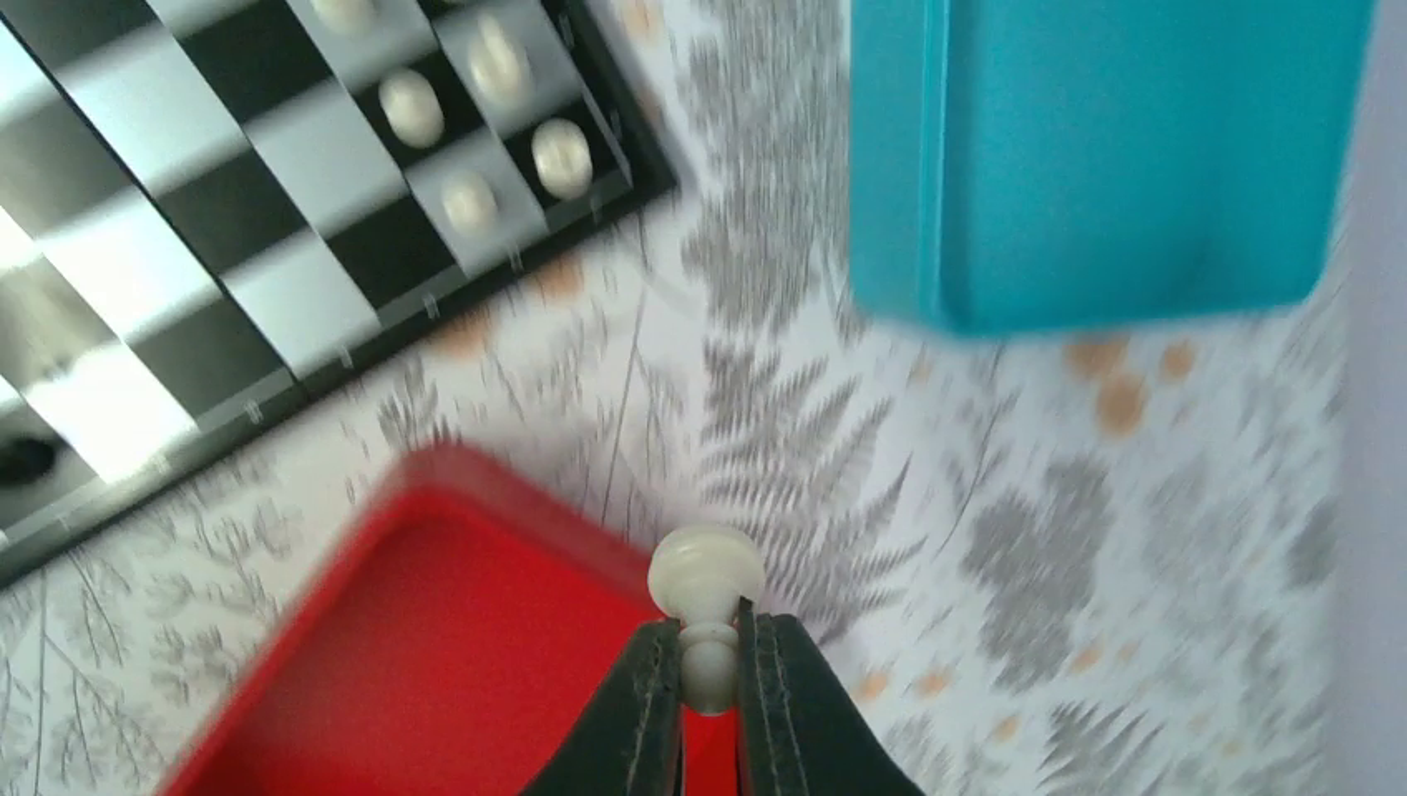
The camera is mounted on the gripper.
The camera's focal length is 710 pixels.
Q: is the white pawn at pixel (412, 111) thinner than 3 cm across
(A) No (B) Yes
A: (B)
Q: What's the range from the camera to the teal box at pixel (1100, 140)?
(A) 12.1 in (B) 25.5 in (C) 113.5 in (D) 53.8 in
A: (A)
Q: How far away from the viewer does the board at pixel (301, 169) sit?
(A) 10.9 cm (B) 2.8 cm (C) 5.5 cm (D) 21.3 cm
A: (D)
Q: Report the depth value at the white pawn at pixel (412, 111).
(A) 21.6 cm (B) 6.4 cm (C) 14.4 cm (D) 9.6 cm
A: (A)
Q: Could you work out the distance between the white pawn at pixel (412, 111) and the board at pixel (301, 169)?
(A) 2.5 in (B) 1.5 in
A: (B)
